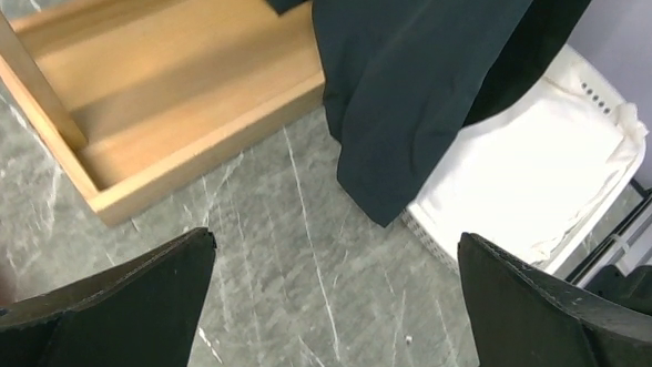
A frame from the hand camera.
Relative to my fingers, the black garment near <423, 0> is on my right.
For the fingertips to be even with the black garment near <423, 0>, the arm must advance 0.275 metres.
